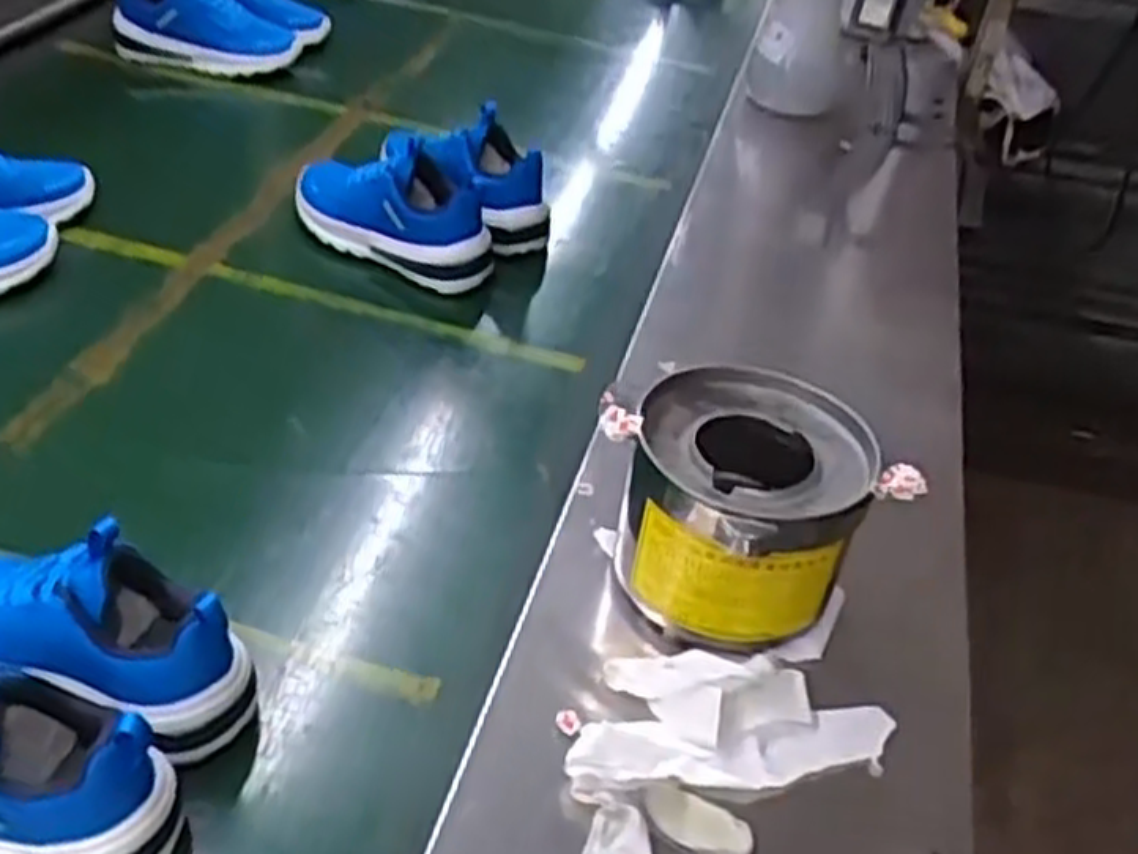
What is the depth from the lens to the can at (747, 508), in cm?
68.1
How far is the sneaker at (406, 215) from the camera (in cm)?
97.4
